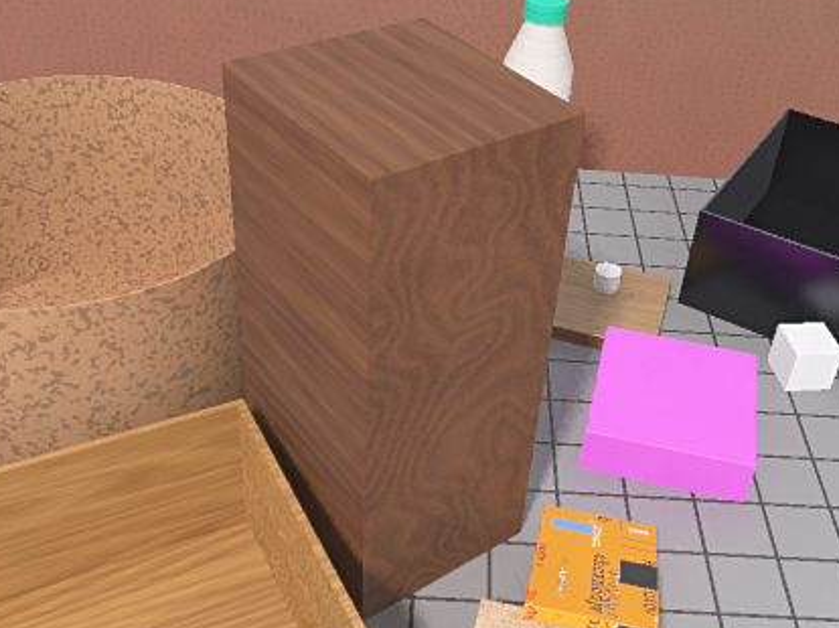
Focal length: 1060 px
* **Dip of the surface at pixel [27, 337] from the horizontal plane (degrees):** 90°
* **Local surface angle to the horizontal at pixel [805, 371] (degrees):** 90°
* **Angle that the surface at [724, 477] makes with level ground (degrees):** 90°
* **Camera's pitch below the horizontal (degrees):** 37°
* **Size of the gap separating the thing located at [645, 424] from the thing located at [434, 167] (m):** 0.06 m
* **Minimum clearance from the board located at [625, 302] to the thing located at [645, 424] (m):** 0.01 m
